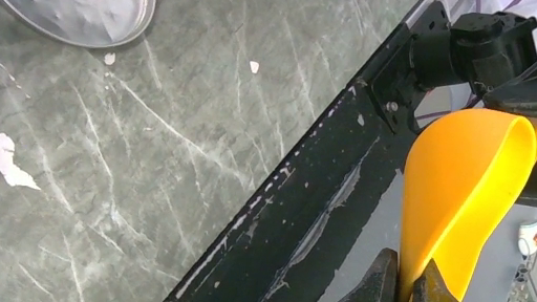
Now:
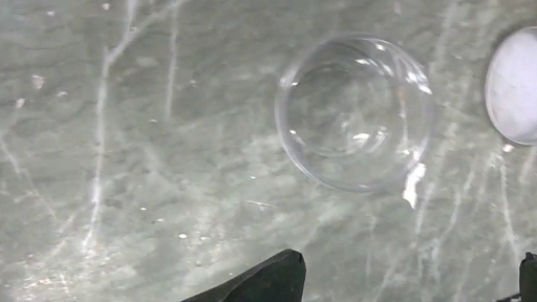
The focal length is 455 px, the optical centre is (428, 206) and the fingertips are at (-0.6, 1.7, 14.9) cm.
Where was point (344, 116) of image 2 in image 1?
out of view
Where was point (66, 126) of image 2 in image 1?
out of view
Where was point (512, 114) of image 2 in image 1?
[80, 17]
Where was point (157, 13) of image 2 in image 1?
out of view
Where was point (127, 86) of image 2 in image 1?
out of view
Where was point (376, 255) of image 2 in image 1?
[35, 266]
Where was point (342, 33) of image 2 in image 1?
out of view
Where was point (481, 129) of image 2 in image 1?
[51, 52]
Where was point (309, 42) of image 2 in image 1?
out of view
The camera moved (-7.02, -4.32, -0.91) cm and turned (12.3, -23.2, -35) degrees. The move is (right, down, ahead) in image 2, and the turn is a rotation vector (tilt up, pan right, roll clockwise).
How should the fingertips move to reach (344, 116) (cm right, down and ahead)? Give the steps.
Same point in image 1: out of view, so can't triangulate
Estimated depth ≈ 29.0 cm
Right of the camera = (x − centre x) × depth ÷ focal length = (344 − 428) × 29.0 ÷ 455 = -5.4 cm
Down from the camera = (y − centre y) × depth ÷ focal length = (116 − 206) × 29.0 ÷ 455 = -5.7 cm
From the fingertips = (right, down, depth) − fingertips = (-5.4, -5.7, 29.0) − (-0.6, 1.7, 14.9) = (-4.8, -7.4, 14.1) cm
Would the fingertips close on that exact spot? no
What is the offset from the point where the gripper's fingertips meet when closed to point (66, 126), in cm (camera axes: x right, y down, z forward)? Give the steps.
Same point in image 1: out of view, so can't triangulate
Estimated depth ≈ 22.8 cm
Right of the camera ≈ -18.5 cm
Down from the camera ≈ -4.1 cm
From the fingertips = (right, down, depth) − fingertips = (-18.5, -4.1, 22.8) − (-0.6, 1.7, 14.9) = (-17.9, -5.8, 7.9) cm
Would the fingertips close on that exact spot? no
